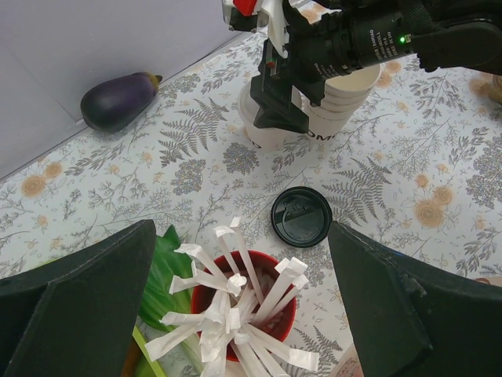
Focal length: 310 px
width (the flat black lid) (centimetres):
9.2
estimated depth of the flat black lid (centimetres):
47.1
